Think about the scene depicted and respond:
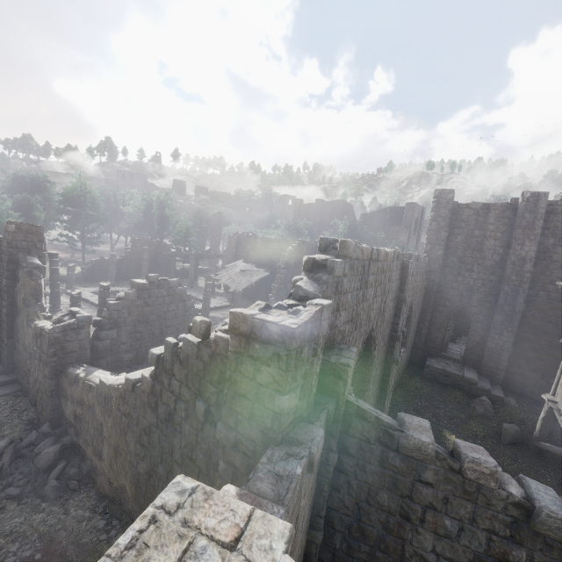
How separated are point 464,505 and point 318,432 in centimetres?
359

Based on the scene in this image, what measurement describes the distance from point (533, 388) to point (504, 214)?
1147 cm

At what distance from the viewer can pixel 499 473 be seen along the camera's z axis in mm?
5387

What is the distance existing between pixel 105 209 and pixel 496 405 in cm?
6477

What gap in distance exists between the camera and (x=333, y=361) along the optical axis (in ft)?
20.1

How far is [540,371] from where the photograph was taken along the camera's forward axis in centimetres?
1803

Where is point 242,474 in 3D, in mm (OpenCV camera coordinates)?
(-683, 3461, 5023)

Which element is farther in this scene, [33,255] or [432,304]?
[432,304]

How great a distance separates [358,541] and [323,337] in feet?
16.8

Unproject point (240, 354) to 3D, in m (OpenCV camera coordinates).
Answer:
(-0.71, 1.27, 4.87)

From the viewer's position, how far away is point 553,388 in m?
12.9

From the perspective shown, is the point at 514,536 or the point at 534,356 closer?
the point at 514,536

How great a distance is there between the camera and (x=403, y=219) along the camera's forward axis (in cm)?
4525

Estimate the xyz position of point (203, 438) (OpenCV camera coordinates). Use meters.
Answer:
(-1.69, 3.42, 6.10)

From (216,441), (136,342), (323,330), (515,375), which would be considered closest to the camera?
(323,330)

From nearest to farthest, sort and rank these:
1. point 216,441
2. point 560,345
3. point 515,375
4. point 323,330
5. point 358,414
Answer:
1. point 323,330
2. point 216,441
3. point 358,414
4. point 560,345
5. point 515,375

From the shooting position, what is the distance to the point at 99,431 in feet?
29.4

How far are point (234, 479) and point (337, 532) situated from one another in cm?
344

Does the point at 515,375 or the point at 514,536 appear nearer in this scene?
the point at 514,536

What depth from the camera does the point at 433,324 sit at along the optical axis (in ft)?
69.5

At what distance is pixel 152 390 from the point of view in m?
7.20

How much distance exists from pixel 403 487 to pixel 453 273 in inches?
711

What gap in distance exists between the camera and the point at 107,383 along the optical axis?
867cm
